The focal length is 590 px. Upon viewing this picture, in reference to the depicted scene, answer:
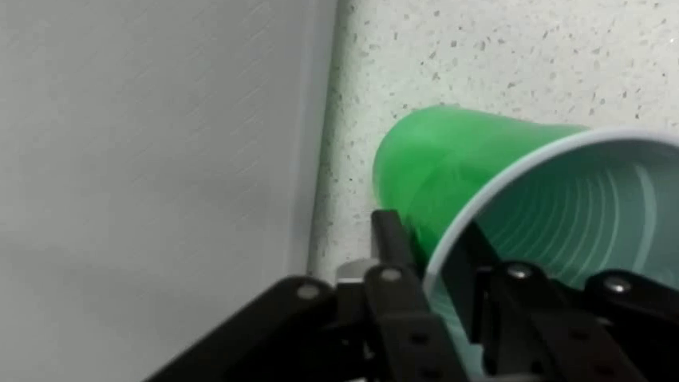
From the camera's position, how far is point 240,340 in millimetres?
105

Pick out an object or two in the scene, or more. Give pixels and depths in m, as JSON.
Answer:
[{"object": "green cup", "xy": [560, 213], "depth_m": 0.202}]

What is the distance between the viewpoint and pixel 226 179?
0.252 metres

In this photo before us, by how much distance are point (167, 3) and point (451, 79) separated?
0.117 m

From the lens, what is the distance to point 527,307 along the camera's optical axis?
11.5 centimetres

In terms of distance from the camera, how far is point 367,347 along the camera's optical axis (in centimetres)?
12.1

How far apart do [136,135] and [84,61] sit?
0.036m

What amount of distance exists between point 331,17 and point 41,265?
172mm

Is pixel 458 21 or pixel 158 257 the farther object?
pixel 158 257

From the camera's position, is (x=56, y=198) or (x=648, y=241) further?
(x=56, y=198)

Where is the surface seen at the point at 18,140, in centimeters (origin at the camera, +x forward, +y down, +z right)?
(24.3, -2.1, -13.6)

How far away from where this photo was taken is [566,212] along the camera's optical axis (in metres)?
0.200

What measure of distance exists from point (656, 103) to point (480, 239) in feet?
0.475

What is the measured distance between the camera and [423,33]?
23.4 centimetres

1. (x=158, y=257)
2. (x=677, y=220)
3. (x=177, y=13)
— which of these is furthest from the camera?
(x=158, y=257)

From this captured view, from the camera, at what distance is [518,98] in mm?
245

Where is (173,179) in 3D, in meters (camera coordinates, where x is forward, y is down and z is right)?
(0.252, -0.005, -0.072)

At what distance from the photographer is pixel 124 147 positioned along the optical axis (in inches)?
9.69
